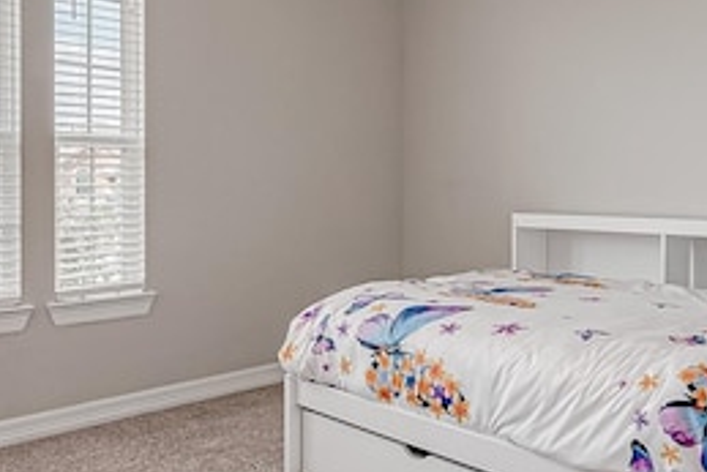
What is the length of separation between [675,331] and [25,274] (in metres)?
2.44

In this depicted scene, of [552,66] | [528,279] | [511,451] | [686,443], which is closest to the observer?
[686,443]

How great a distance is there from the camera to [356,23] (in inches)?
174

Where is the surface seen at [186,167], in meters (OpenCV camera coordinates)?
(-0.82, -0.34, 3.65)

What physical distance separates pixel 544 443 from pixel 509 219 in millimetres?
2274

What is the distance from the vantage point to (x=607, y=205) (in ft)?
12.6

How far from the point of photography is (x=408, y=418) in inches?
97.2

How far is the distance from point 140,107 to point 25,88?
543 millimetres

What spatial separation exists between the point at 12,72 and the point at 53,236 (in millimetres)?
708

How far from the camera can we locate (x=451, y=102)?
4.47 m

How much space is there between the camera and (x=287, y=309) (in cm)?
418

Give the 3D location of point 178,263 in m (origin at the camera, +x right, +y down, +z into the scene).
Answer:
(-0.86, 0.12, 3.66)

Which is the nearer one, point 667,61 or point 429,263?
point 667,61

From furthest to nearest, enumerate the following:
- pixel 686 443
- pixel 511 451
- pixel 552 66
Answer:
pixel 552 66
pixel 511 451
pixel 686 443

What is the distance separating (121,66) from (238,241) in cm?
107

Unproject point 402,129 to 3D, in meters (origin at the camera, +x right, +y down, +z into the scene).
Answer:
(0.29, -0.67, 4.74)

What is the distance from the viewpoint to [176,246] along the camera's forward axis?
143 inches

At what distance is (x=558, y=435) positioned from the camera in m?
2.05

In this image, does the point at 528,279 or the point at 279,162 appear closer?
the point at 528,279

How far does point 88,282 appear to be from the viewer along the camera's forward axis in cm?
334

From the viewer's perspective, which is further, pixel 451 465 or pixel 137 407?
pixel 137 407

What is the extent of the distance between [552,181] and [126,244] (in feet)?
7.15

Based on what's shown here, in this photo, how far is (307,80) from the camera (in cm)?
415
